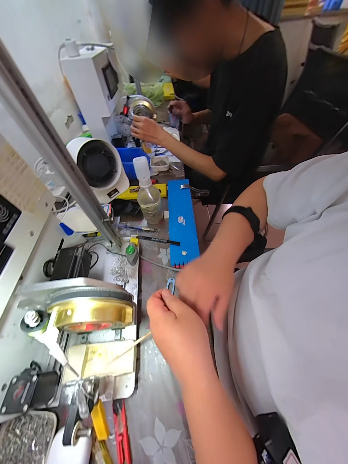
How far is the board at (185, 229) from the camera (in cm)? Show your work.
Edges: (180, 179), (184, 265)
True size ≈ 27.4 cm
Apparent size = √((184 - 180)² + (265 - 179)²) = 86 px
Focal length ≈ 160 px
Depth = focal length × true size / apparent size = 160 × 27.4 / 86 = 51.0 cm
